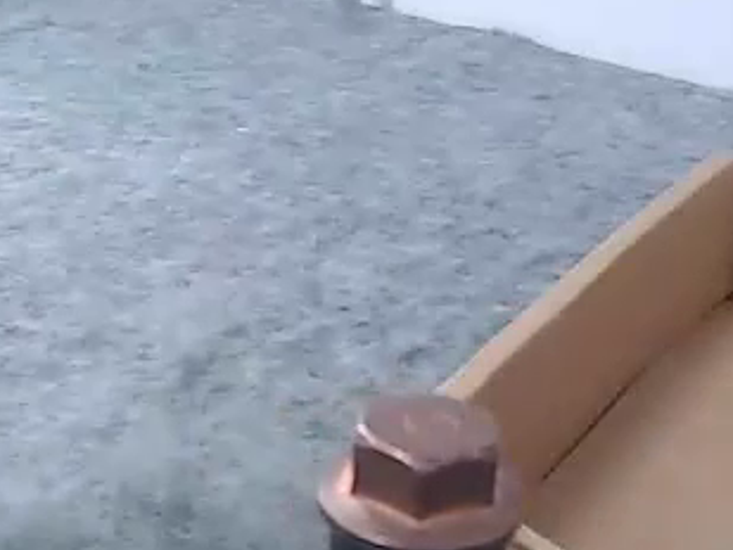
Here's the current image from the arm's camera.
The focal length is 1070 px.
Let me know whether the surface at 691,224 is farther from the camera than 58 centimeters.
no
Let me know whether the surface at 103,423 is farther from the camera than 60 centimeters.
no
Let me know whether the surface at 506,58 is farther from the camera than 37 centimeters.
yes
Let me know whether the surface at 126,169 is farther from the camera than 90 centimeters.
no
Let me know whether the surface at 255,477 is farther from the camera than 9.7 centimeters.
yes
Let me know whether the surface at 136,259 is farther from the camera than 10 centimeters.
yes
